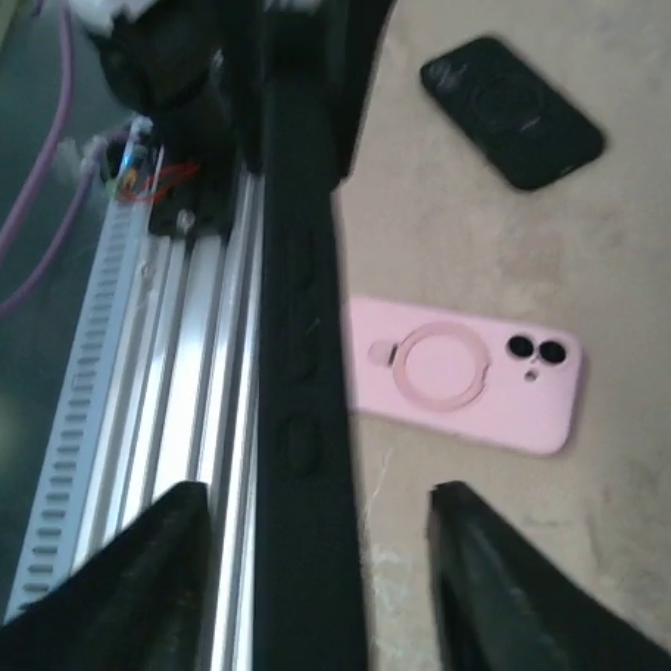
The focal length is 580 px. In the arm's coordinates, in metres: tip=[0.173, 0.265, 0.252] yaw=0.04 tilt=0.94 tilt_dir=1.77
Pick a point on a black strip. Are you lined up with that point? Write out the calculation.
Black strip: at (322, 590)
Spot straight below the gripper: (322, 515)
Error right in the picture: about 0.005 m
Error up in the picture: about -0.012 m
Picture right, in the arm's axes = (cos(yaw), sin(yaw)) = (cos(0.04), sin(0.04)) = (0.999, 0.040)
Picture up, in the arm's axes = (-sin(yaw), cos(yaw)) = (-0.040, 0.999)
Move = error right * picture right + error up * picture up = 0.005 * (0.999, 0.040) + (-0.012) * (-0.040, 0.999) = (0.005, -0.012) m
Target = tip + move = (0.173, 0.265) + (0.005, -0.012) = (0.178, 0.253) m
Length of the move = sqrt(0.005^2 + (-0.012)^2) = 0.013 m
Lined up (within 0.02 m)? 0.013 < 0.02, so yes
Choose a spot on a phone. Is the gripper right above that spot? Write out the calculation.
Phone: at (531, 134)
Spot straight below the gripper: (322, 515)
Error right in the picture: about 0.099 m
Error up in the picture: about 0.290 m
Picture right, in the arm's axes = (cos(yaw), sin(yaw)) = (cos(0.04), sin(0.04)) = (0.999, 0.040)
Picture up, in the arm's axes = (-sin(yaw), cos(yaw)) = (-0.040, 0.999)
Move = error right * picture right + error up * picture up = 0.099 * (0.999, 0.040) + 0.290 * (-0.040, 0.999) = (0.087, 0.294) m
Target = tip + move = (0.173, 0.265) + (0.087, 0.294) = (0.260, 0.559) m
Length of the move = sqrt(0.087^2 + 0.294^2) = 0.307 m
Lined up (within 0.02 m)? 0.307 >= 0.02, so no
